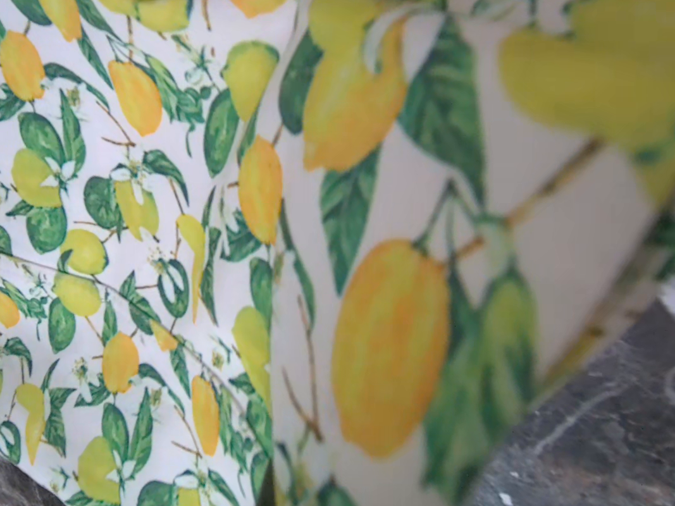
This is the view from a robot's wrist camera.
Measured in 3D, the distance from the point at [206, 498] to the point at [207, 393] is 4.6 cm.
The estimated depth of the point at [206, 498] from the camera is 17.4 cm.
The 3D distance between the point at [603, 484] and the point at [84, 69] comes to 21.9 cm.
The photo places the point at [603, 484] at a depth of 14.9 cm.
